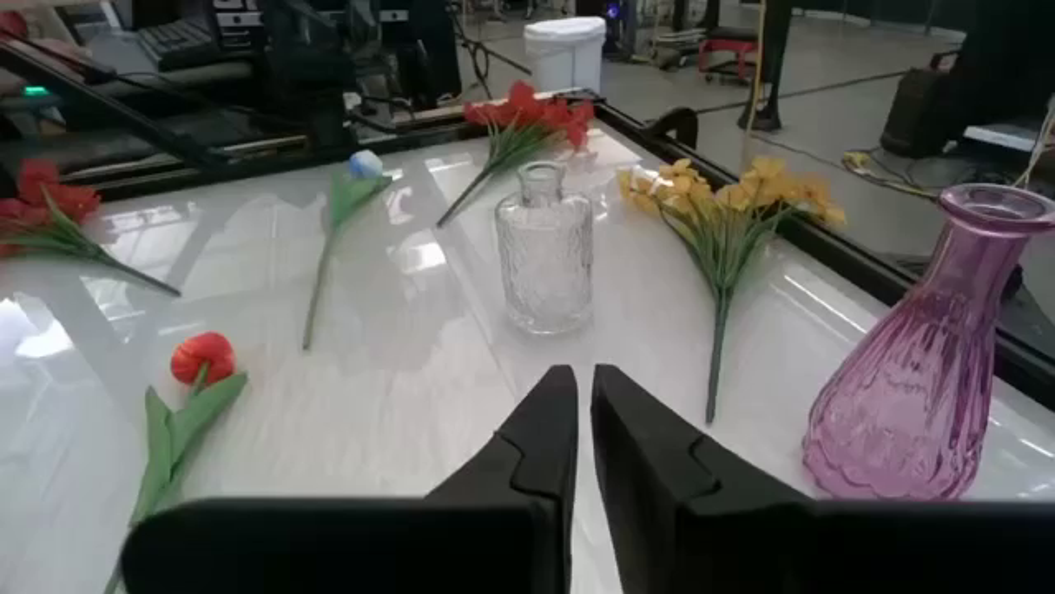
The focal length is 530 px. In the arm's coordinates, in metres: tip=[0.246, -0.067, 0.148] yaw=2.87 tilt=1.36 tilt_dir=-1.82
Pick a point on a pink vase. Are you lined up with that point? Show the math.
Pink vase: at (923, 380)
Where the gripper would land if lowered straight down: below the image
Offset right in the image ≈ 0.137 m
Offset up in the image ≈ 0.075 m
Image right, in the arm's axes = (cos(yaw), sin(yaw)) = (cos(2.87), sin(2.87)) = (-0.963, 0.268)
Image up, in the arm's axes = (-sin(yaw), cos(yaw)) = (-0.268, -0.963)
Move = offset right × image right + offset up × image up = 0.137 × (-0.963, 0.268) + 0.075 × (-0.268, -0.963) = (-0.152, -0.036) m
Goal = tip + move = (0.246, -0.067) + (-0.152, -0.036) = (0.094, -0.103) m
Length of the move = √((-0.152)² + (-0.036)²) = 0.156 m
Lined up (within 0.02 m)? 0.156 ≥ 0.02, so no
